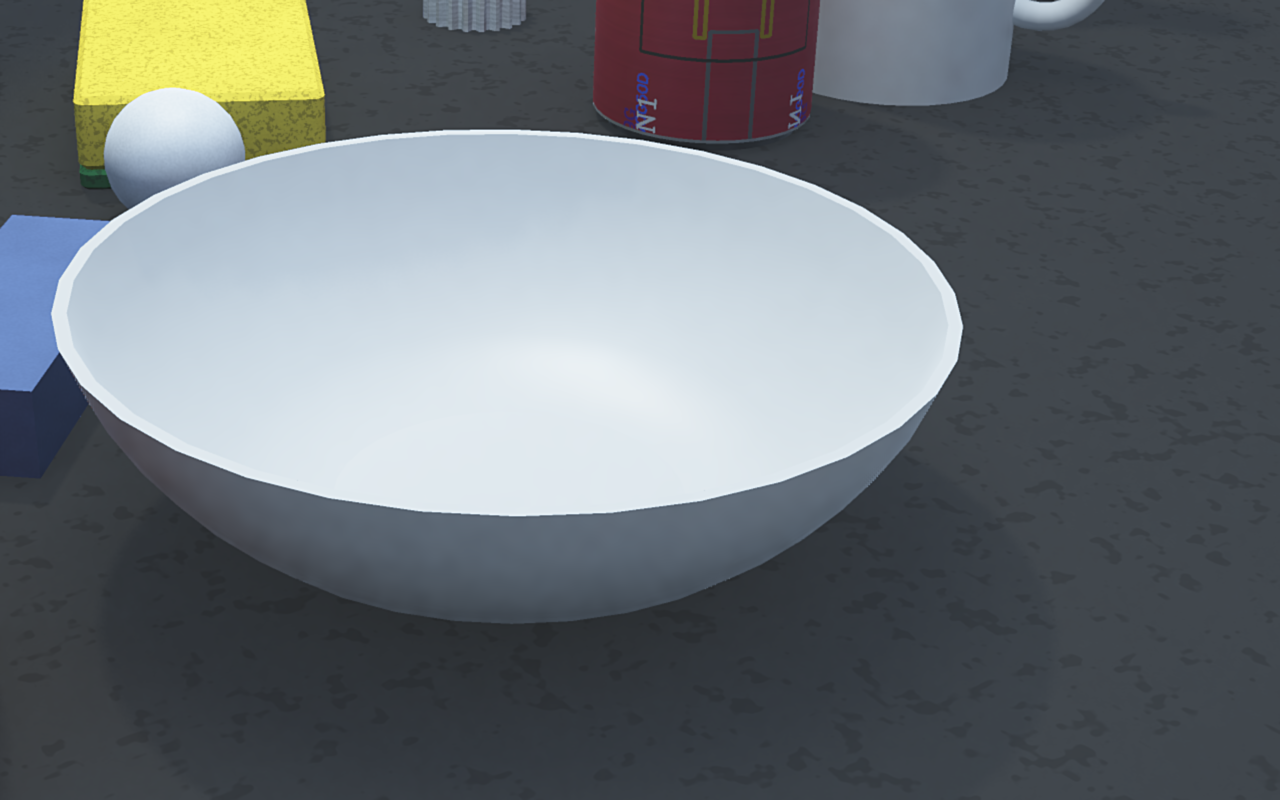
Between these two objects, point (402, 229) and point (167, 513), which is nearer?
point (167, 513)

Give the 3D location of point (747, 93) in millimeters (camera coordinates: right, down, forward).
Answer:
(35, -99, 676)

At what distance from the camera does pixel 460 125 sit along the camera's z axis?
0.70m

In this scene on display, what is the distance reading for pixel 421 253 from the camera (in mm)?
530

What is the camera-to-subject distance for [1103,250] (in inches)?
24.69

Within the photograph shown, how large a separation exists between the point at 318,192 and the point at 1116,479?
0.678 feet

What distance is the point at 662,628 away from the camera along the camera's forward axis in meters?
0.44

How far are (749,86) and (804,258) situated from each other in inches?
7.05

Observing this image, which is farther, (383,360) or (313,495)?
(383,360)

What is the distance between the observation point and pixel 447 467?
0.49 m

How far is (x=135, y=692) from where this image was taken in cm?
41.1

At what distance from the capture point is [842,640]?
0.44 meters

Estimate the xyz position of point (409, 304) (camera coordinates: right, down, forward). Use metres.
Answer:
(-0.058, -0.024, 0.526)

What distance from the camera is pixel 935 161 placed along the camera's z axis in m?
0.69

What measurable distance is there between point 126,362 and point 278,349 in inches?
2.06

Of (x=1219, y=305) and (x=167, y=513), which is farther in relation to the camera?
(x=1219, y=305)

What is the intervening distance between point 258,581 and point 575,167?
0.481 ft

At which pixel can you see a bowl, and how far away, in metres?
[506,364], 0.524 metres
